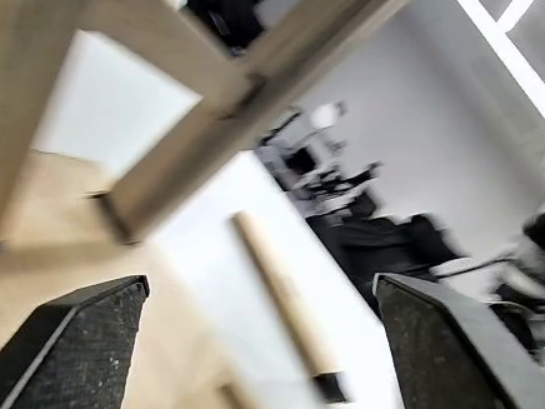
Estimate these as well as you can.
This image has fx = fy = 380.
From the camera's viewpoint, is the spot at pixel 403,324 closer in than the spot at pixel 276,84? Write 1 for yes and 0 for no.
1

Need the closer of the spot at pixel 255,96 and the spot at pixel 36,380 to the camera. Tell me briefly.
The spot at pixel 36,380.

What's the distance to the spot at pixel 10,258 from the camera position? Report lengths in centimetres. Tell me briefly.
It's roughly 15.4cm from the lens.

